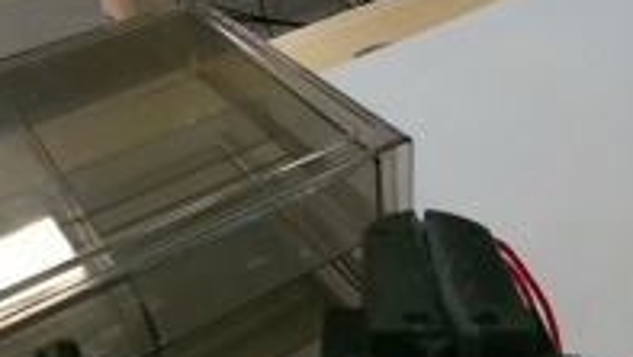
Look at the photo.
- distant one of point x=49, y=85, point x=377, y=104: point x=377, y=104
- distance between point x=204, y=104 and point x=493, y=146 (centimeters): 17.5
- farther from viewpoint point x=457, y=98 vs point x=130, y=278: point x=457, y=98
- point x=493, y=146 observed depth (centimeters): 37.7
